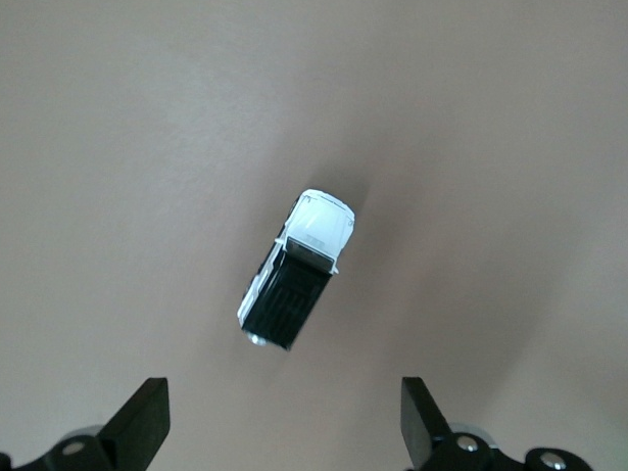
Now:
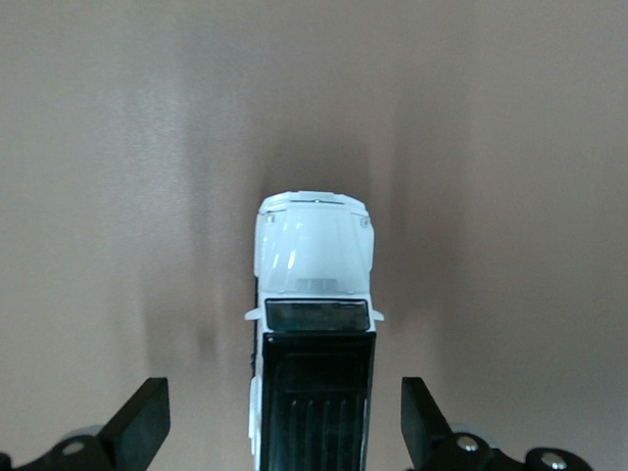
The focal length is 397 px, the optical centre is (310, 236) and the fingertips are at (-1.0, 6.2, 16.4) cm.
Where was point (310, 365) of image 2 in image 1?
[297, 274]
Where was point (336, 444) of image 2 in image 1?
[289, 318]
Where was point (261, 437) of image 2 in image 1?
[257, 296]
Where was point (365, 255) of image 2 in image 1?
[342, 239]
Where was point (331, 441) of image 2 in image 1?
[288, 315]
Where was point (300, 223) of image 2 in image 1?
[321, 209]
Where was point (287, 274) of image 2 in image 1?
[303, 230]
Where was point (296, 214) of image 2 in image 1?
[321, 204]
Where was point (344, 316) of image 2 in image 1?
[321, 261]
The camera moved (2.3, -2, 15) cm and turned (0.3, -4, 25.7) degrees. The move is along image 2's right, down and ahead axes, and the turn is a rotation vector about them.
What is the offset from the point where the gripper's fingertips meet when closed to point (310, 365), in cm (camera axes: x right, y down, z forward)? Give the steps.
Match in image 1: (297, 274)
Lens distortion: small
Without the rotation = (297, 274) rotated by (-0.3, 4, -25.7) degrees = (342, 272)
Parallax in y = 272 - 365 = -93 px
Pixels from centre = 272 - 236 = 36 px
Depth = (focal length * move down - pixels from centre * move ahead) / parallax = (397 * (-2) - 36 * 15) / (-93) = (-794 - 540) / (-93) = -1334 / (-93) = 14.3 cm
Right of the camera = (x - centre x) * depth / focal length = (310 - 310) * 14.3 / 397 = 0.0 cm
Down from the camera = (y - centre y) * depth / focal length = (365 - 236) * 14.3 / 397 = 4.6 cm
Offset = (right, down, depth) - fingertips = (0.0, 4.6, 14.3) - (-1.0, 6.2, 16.4) = (1.0, -1.6, -2.1) cm
Between the fingers? maybe
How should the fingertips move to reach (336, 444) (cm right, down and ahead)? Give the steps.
Match in image 1: (289, 318)
Lens distortion: small
Without the rotation = (289, 318) rotated by (-0.3, 4, -25.7) degrees = (354, 315)
Parallax in y = 315 - 444 = -129 px
Pixels from centre = 315 - 236 = 79 px
Depth = (focal length * move down - pixels from centre * move ahead) / parallax = (397 * (-2) - 79 * 15) / (-129) = (-794 - 1185) / (-129) = -1979 / (-129) = 15.3 cm
Right of the camera = (x - centre x) * depth / focal length = (336 - 310) * 15.3 / 397 = 1.0 cm
Down from the camera = (y - centre y) * depth / focal length = (444 - 236) * 15.3 / 397 = 8.0 cm
Offset = (right, down, depth) - fingertips = (1.0, 8.0, 15.3) - (-1.0, 6.2, 16.4) = (2.0, 1.8, -1.1) cm
Between the fingers? no
